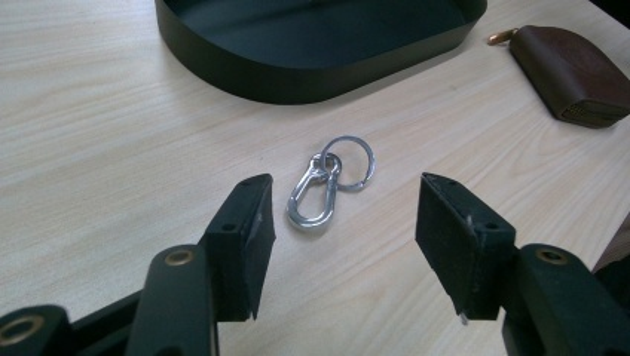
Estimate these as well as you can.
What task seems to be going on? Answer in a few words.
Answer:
Picking up a small metal clip
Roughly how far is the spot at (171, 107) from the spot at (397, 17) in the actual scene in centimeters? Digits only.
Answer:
21.6
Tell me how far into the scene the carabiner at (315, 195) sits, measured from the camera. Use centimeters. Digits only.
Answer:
17.4
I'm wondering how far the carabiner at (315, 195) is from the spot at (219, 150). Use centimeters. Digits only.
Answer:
5.7
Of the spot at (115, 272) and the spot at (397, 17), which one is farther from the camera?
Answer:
spot at (397, 17)
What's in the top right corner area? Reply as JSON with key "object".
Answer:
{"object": "dark brown zippered pouch"}
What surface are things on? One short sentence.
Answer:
They are on a light tabletop with a wood grain.
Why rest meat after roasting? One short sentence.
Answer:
Resting lets the juices settle so the meat stays moist when cut.
